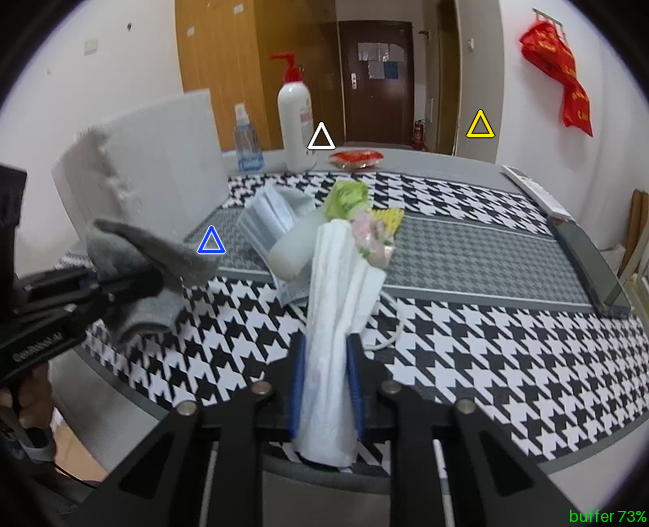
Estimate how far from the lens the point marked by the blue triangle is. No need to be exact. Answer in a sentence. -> It's roughly 0.25 meters from the lens.
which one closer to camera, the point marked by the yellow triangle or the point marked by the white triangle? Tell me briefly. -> Going with the point marked by the yellow triangle.
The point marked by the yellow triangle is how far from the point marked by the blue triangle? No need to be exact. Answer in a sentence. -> It comes to 1.63 meters.
